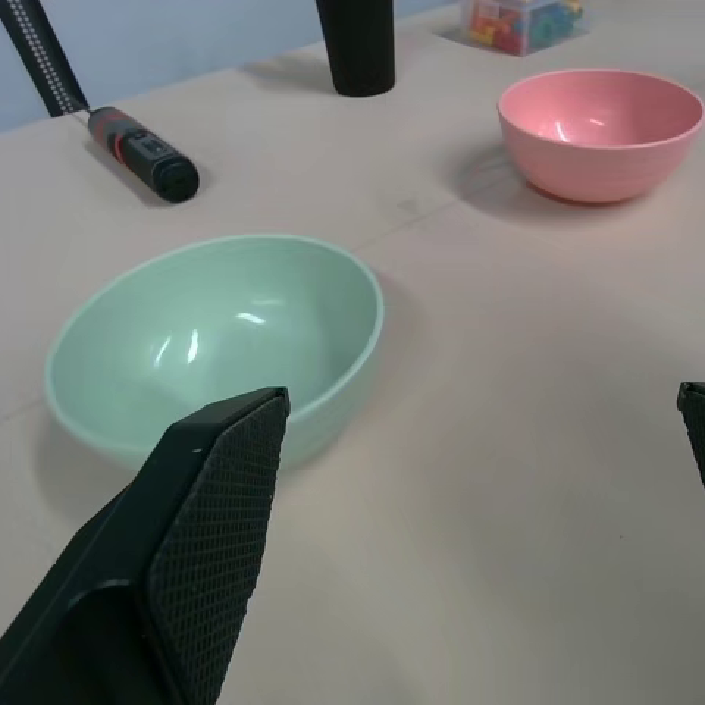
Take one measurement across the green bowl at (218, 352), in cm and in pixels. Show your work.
True size: about 13.8 cm
Edges: (50, 352), (376, 352)
Size in pixels = 376 - 50 = 326 px
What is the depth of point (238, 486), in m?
0.08
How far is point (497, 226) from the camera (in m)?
0.38
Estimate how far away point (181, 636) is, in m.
0.06
